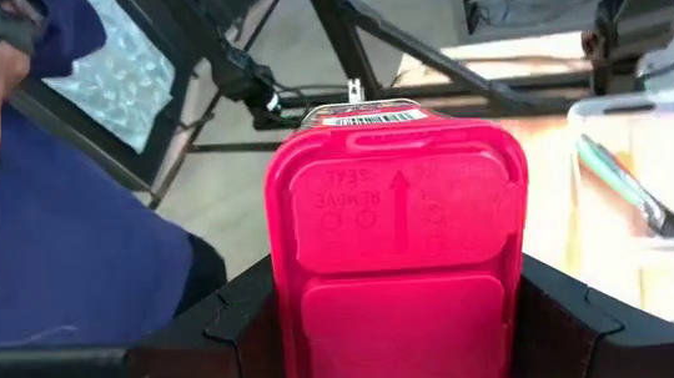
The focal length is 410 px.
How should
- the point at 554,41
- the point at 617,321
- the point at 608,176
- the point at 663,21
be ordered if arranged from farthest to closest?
the point at 554,41
the point at 608,176
the point at 663,21
the point at 617,321

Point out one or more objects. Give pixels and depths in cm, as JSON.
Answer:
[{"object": "pink lid", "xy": [397, 195], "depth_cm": 6.4}]

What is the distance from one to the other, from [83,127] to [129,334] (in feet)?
5.97

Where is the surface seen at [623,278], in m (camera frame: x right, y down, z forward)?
(0.318, 0.100, 0.429)

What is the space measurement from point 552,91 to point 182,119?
2.52 metres

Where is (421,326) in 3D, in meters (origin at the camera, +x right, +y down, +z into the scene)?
(0.015, 0.024, 0.070)

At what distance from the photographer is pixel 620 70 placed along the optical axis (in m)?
0.49

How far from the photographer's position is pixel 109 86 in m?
2.23

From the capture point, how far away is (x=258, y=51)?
2.87m

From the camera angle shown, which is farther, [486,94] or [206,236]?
[206,236]

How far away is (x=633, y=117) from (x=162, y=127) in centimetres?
249.5

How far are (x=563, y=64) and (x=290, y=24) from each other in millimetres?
2598

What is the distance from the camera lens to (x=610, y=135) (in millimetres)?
527

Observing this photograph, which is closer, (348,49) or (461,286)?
(461,286)

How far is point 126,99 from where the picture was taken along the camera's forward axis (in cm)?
231.6

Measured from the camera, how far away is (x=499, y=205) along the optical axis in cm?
6.5

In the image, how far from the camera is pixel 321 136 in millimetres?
65

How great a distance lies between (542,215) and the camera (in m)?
0.51
